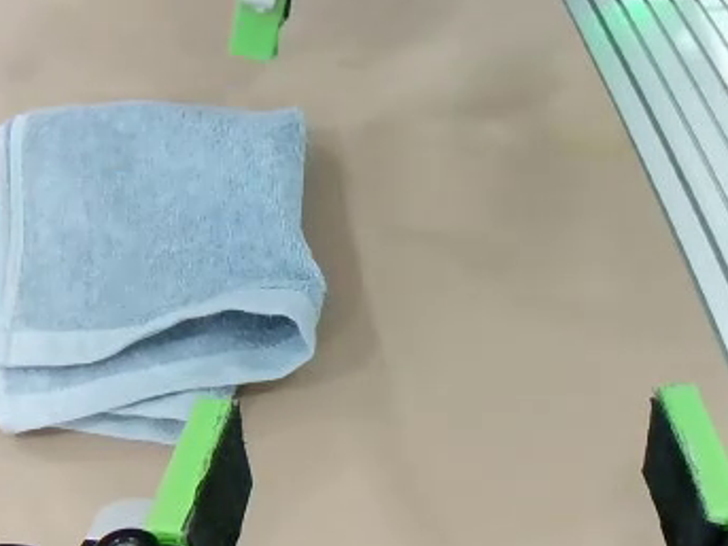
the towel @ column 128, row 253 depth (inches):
15.6
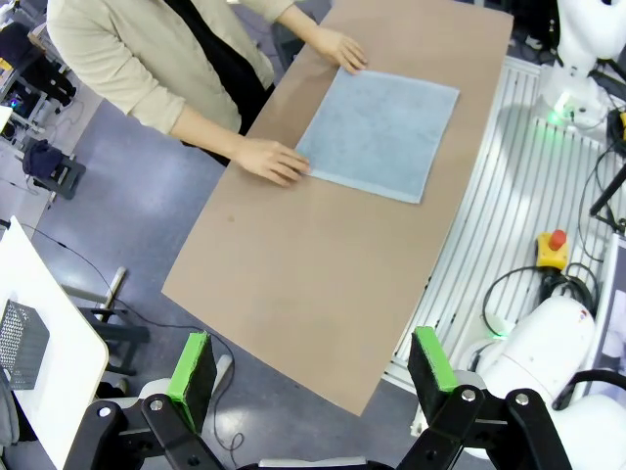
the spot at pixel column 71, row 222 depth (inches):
99.4
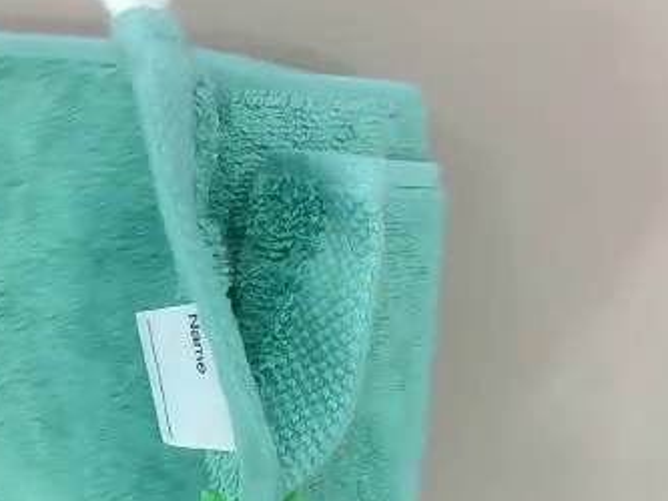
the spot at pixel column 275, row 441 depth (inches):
5.3
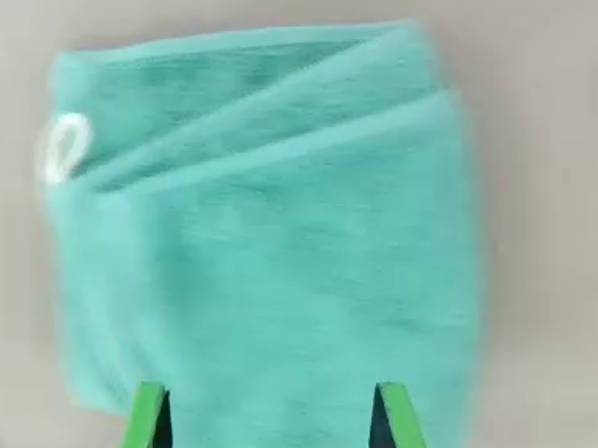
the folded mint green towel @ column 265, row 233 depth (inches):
8.7
